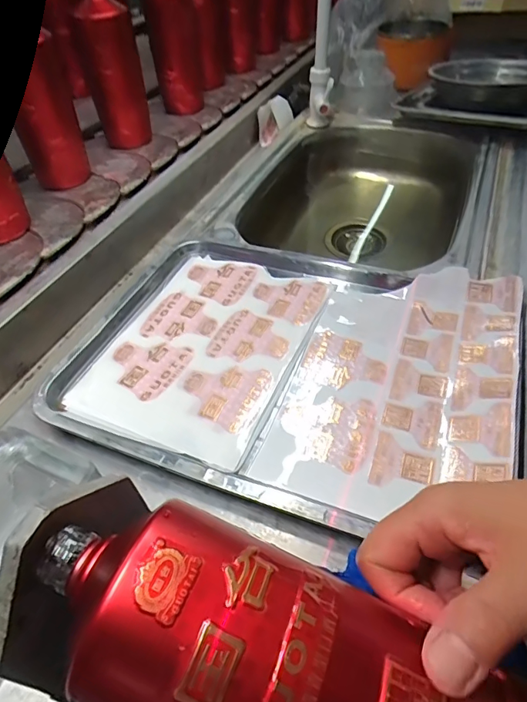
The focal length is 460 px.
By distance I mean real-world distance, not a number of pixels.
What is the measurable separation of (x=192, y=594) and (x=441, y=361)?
31.2 centimetres

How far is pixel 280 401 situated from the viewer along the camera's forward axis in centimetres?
39.6

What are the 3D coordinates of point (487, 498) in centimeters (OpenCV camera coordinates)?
(10.0, 6.6, 20.6)

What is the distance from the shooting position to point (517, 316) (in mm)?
419

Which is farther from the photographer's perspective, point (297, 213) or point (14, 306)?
point (297, 213)

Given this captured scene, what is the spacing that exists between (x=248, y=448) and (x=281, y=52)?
98.2 cm

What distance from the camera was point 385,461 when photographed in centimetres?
34.7

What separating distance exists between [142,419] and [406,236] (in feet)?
1.583

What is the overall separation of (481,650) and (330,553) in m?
0.159

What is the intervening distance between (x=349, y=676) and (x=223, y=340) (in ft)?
1.016

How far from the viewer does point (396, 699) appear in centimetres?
16.0

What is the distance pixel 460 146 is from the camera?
2.402 feet

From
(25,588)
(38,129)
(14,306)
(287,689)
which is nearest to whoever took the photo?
(287,689)

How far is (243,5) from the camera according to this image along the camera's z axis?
883 millimetres

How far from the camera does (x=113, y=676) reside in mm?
171

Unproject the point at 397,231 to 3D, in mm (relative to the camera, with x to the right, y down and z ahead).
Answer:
(197, -176, 668)

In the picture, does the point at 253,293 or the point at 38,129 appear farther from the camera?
the point at 38,129

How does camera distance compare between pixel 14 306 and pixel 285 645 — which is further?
pixel 14 306

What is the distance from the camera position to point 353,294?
0.482 metres

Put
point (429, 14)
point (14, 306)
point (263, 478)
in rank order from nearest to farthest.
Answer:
point (263, 478) < point (14, 306) < point (429, 14)

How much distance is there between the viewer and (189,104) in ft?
2.576

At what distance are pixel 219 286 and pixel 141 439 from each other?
0.659 feet

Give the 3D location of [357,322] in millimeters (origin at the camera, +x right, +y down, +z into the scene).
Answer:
(94, -28, 453)
